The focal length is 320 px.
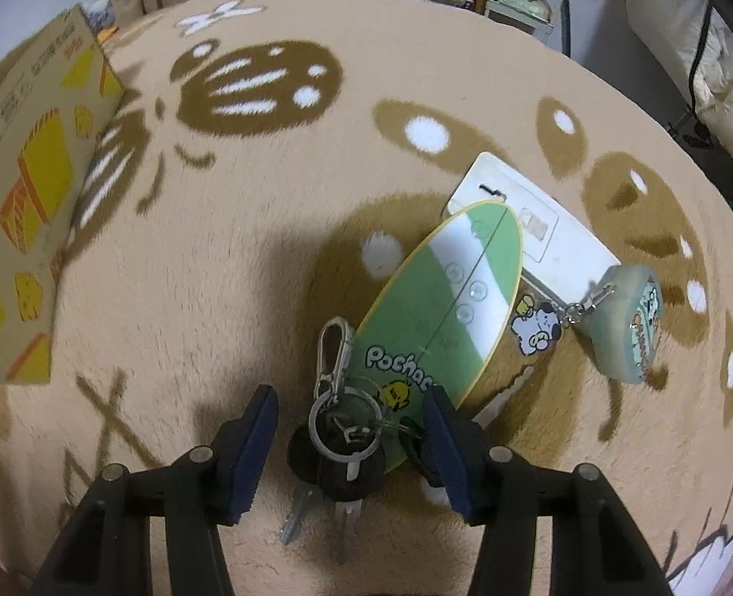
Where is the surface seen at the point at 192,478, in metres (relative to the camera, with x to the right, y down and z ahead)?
(-0.041, 0.043, 0.058)

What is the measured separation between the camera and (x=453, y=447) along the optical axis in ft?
0.258

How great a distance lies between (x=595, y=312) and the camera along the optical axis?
0.123 metres

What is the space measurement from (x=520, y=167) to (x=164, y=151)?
0.705 ft

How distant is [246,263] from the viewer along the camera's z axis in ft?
0.446

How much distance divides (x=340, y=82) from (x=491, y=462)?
0.695 feet

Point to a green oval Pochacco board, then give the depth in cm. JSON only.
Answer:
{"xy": [448, 304], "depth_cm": 12.4}

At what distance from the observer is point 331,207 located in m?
0.145

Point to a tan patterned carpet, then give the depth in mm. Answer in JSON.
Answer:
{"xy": [247, 252], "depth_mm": 137}

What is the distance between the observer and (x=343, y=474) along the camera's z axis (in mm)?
99

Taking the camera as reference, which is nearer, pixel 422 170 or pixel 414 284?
pixel 414 284

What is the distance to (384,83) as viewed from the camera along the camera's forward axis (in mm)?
172

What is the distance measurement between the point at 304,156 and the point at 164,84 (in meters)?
0.153

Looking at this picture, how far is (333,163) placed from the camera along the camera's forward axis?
5.99 inches

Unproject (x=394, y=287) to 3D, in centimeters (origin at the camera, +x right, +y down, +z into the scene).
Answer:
(1.1, -0.4, 12.6)

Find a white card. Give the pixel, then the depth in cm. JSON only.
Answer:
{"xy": [546, 225], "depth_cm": 14.0}

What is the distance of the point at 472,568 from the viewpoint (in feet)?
0.352

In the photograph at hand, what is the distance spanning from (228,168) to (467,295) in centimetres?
13.5

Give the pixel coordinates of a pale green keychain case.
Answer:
[634,324]

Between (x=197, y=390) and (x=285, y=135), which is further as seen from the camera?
(x=285, y=135)
